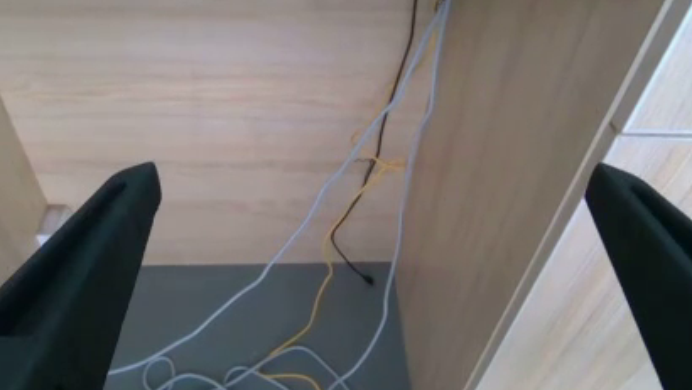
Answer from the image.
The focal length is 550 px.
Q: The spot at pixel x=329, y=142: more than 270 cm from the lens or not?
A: no
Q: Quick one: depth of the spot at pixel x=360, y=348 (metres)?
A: Somewhere near 1.268 m.
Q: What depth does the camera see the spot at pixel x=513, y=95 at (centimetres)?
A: 65.0 cm or so.
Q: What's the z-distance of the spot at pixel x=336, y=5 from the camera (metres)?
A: It's 0.930 m away.
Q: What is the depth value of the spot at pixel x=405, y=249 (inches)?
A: It's 49.4 in away.
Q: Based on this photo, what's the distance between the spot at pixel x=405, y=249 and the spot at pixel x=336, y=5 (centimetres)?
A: Looks like 55.6 cm.
